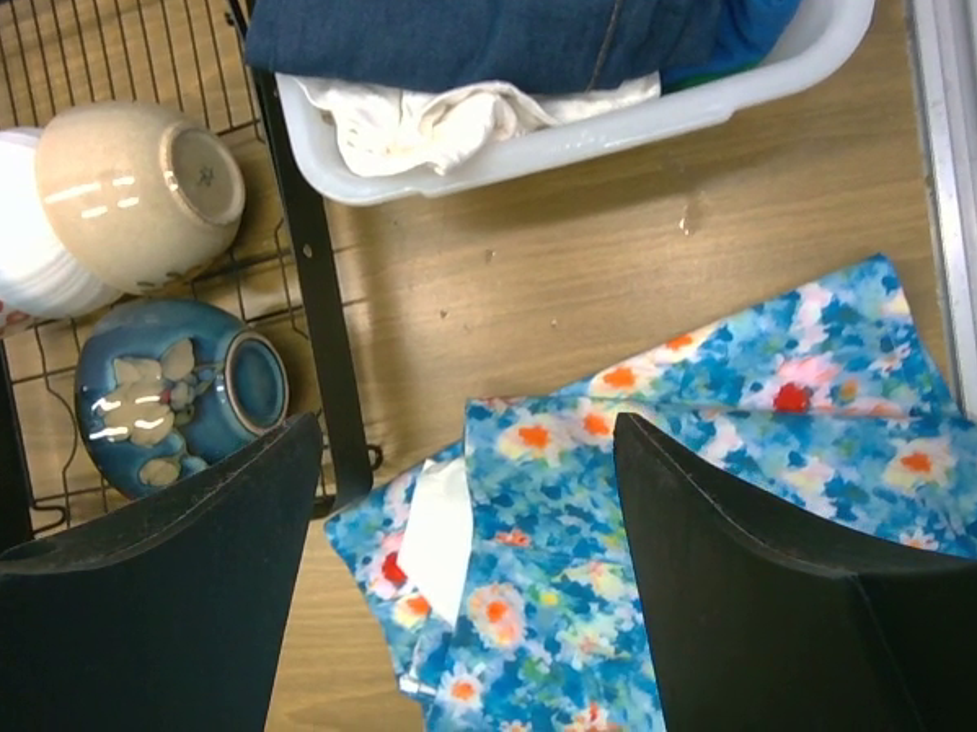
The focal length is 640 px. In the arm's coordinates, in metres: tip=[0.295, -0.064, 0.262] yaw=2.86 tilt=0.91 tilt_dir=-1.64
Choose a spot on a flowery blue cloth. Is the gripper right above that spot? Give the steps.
Flowery blue cloth: pixel (814, 396)
Where the gripper would land: (587, 378)
Gap right in the picture ≈ 0.126 m
Gap up in the picture ≈ -0.010 m
Picture right, in the arm's axes = (cos(yaw), sin(yaw)) = (cos(2.86), sin(2.86)) = (-0.961, 0.278)
Picture up, in the arm's axes = (-sin(yaw), cos(yaw)) = (-0.278, -0.961)
Move = gap right × picture right + gap up × picture up = 0.126 × (-0.961, 0.278) + (-0.010) × (-0.278, -0.961) = (-0.118, 0.045) m
New position = tip + move = (0.295, -0.064) + (-0.118, 0.045) = (0.177, -0.019) m
Length of the move = √((-0.118)² + 0.045²) = 0.126 m
Lined up (within 0.02 m)? 0.126 ≥ 0.02, so no
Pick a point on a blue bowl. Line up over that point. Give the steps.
Blue bowl: pixel (180, 385)
Where the gripper would land: (587, 378)
Gap right in the picture ≈ -0.194 m
Gap up in the picture ≈ 0.001 m
Picture right, in the arm's axes = (cos(yaw), sin(yaw)) = (cos(2.86), sin(2.86)) = (-0.961, 0.278)
Picture up, in the arm's axes = (-sin(yaw), cos(yaw)) = (-0.278, -0.961)
Move = gap right × picture right + gap up × picture up = -0.194 × (-0.961, 0.278) + 0.001 × (-0.278, -0.961) = (0.186, -0.055) m
New position = tip + move = (0.295, -0.064) + (0.186, -0.055) = (0.481, -0.119) m
Length of the move = √(0.186² + (-0.055)²) = 0.194 m
Lined up already (within 0.02 m)? 0.194 ≥ 0.02, so no
